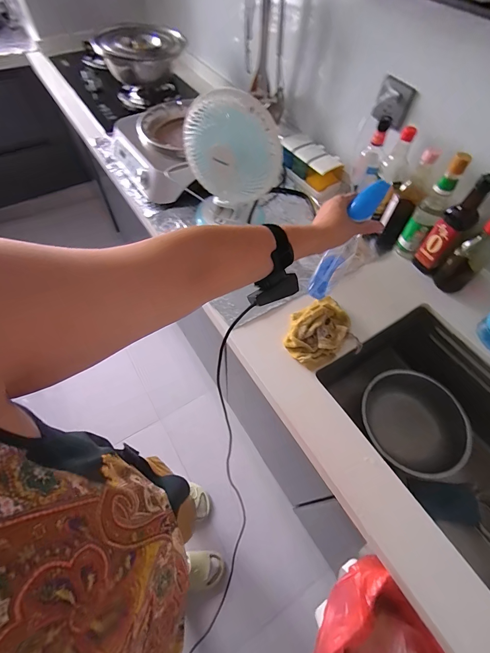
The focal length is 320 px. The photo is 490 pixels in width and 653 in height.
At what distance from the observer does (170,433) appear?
4.680 feet

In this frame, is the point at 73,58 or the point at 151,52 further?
the point at 73,58

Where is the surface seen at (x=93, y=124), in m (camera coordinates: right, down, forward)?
(-0.570, -0.760, 1.193)

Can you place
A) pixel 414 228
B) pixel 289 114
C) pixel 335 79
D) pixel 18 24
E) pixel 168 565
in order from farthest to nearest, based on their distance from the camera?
pixel 18 24, pixel 289 114, pixel 335 79, pixel 414 228, pixel 168 565

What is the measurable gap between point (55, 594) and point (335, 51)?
121.8 cm

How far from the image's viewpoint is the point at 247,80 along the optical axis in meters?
0.95

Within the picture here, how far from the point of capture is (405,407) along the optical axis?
0.82 meters

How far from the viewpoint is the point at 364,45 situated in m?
0.85

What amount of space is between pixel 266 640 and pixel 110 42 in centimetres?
211.7

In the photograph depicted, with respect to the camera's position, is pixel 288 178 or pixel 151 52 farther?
pixel 151 52

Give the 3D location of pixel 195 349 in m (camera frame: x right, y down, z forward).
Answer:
(-0.231, 0.108, 1.467)

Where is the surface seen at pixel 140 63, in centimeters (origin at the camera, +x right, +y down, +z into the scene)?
(-36.4, -91.2, 110.0)

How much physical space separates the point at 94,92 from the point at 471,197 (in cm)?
140.9

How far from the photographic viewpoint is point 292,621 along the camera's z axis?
1.07 metres

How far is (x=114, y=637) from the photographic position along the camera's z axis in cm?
18.9

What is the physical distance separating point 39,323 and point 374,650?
745mm

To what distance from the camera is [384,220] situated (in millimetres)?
844

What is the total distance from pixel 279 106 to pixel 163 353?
1.06 metres

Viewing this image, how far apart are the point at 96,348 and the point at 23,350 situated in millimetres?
48

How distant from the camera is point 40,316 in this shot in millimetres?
186

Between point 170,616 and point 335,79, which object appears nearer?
point 170,616

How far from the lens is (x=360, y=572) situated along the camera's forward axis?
553 millimetres

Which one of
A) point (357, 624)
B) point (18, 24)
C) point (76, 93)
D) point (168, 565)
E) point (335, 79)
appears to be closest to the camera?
point (168, 565)
